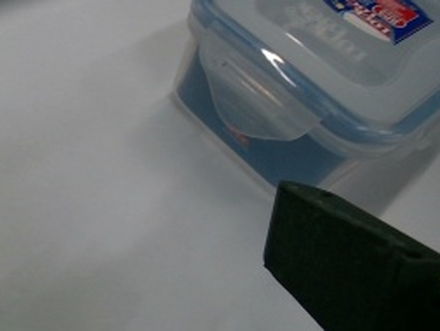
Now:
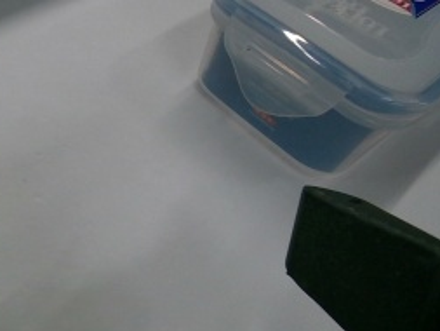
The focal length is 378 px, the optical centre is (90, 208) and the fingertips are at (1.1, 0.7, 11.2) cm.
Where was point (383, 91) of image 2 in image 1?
[358, 120]
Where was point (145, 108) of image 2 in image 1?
[116, 119]
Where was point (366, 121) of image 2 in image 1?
[339, 149]
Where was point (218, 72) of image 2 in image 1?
[193, 86]
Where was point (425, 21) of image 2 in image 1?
[403, 49]
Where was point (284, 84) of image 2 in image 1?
[259, 104]
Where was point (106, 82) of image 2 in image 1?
[77, 88]
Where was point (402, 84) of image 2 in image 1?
[377, 113]
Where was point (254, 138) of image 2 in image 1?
[227, 157]
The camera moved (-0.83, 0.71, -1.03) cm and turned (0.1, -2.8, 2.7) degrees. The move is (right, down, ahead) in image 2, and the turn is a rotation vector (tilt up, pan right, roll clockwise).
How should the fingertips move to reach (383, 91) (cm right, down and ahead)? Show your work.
In image 1: (358, 120)
Lens distortion: small
Corrected for the turn = (358, 120) rotated by (-0.1, 2.8, -2.7) degrees = (382, 104)
Parallax in y = 104 - 91 = 13 px
Pixels from centre = 104 - 208 = -104 px
Depth = (focal length × move down - pixels from centre × move ahead) / parallax = (378 × 0.71 - (-104) × (-1.03)) / 13 = (268.38 - 107.12) / 13 = 161.26 / 13 = 12.4 cm
Right of the camera ≈ 9.8 cm
Down from the camera ≈ -3.9 cm
Offset = (right, down, depth) - fingertips = (9.8, -3.9, 12.4) - (1.1, 0.7, 11.2) = (8.7, -4.6, 1.2) cm
Between the fingers? no
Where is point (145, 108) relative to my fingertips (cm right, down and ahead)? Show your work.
In image 1: (116, 119)
Lens distortion: small
Corrected for the turn = (116, 119) rotated by (-0.1, 2.8, -2.7) degrees = (130, 118)
Parallax in x = 130 - 145 = -15 px
Pixels from centre = 130 - 90 = 40 px
Depth = (focal length × move right - pixels from centre × move ahead) / parallax = (378 × (-0.83) - 40 × (-1.03)) / (-15) = (-313.74 - (-41.2)) / (-15) = -272.54 / (-15) = 18.2 cm
Right of the camera = (x - centre x) × depth / focal length = (145 - 90) × 18.2 / 378 = 2.6 cm
Down from the camera = (y - centre y) × depth / focal length = (108 - 208) × 18.2 / 378 = -4.8 cm
Offset = (right, down, depth) - fingertips = (2.6, -4.8, 18.2) - (1.1, 0.7, 11.2) = (1.5, -5.5, 7.0) cm
Between the fingers? no
